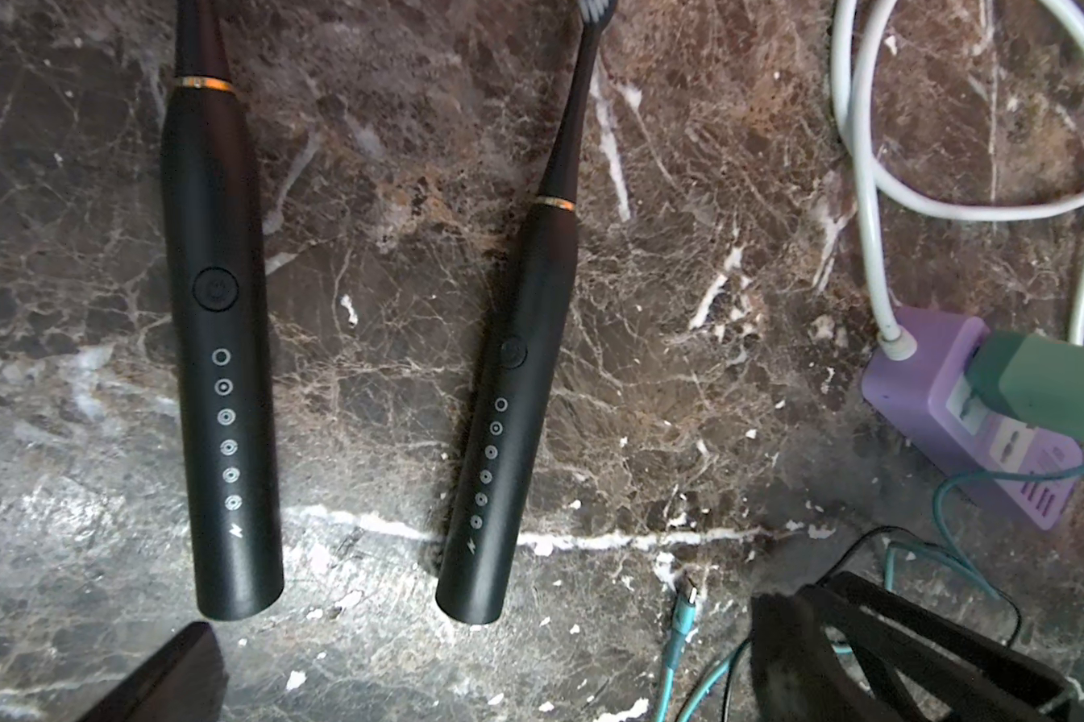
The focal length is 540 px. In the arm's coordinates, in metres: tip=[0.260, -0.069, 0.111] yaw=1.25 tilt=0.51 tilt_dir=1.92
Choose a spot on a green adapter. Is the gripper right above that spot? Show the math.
Green adapter: pixel (1058, 385)
Going straight down, the gripper lands at: (367, 455)
Error right in the picture ≈ 0.270 m
Error up in the picture ≈ 0.012 m
Picture right, in the arm's axes = (cos(yaw), sin(yaw)) = (cos(1.25), sin(1.25)) = (0.315, 0.949)
Picture up, in the arm's axes = (-sin(yaw), cos(yaw)) = (-0.949, 0.315)
Move = error right * picture right + error up * picture up = 0.270 * (0.315, 0.949) + 0.012 * (-0.949, 0.315) = (0.074, 0.260) m
Target = tip + move = (0.260, -0.069) + (0.074, 0.260) = (0.334, 0.191) m
Distance to move = sqrt(0.074^2 + 0.260^2) = 0.270 m
Lined up (within 0.02 m)? 0.270 >= 0.02, so no
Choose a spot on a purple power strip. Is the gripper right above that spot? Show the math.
Purple power strip: pixel (919, 388)
Going straight down, the gripper lands at: (367, 455)
Error right in the picture ≈ 0.250 m
Error up in the picture ≈ 0.004 m
Picture right, in the arm's axes = (cos(yaw), sin(yaw)) = (cos(1.25), sin(1.25)) = (0.315, 0.949)
Picture up, in the arm's axes = (-sin(yaw), cos(yaw)) = (-0.949, 0.315)
Move = error right * picture right + error up * picture up = 0.250 * (0.315, 0.949) + 0.004 * (-0.949, 0.315) = (0.075, 0.239) m
Target = tip + move = (0.260, -0.069) + (0.075, 0.239) = (0.335, 0.170) m
Distance to move = sqrt(0.075^2 + 0.239^2) = 0.250 m
Lined up (within 0.02 m)? 0.250 >= 0.02, so no
